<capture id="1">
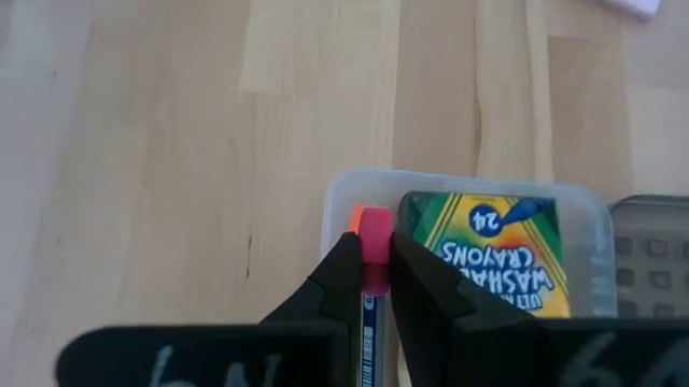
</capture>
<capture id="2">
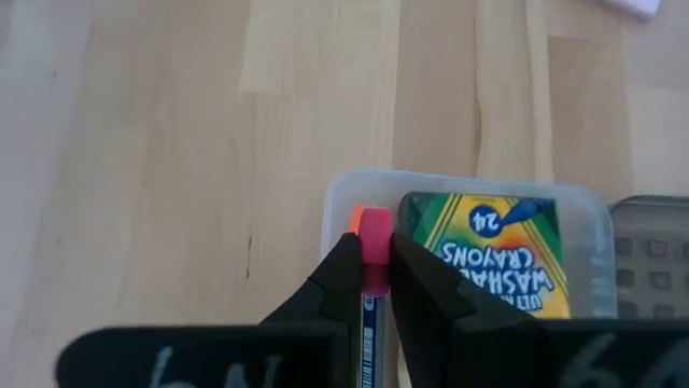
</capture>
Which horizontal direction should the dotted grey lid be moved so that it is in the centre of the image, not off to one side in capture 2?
left
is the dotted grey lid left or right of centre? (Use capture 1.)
right
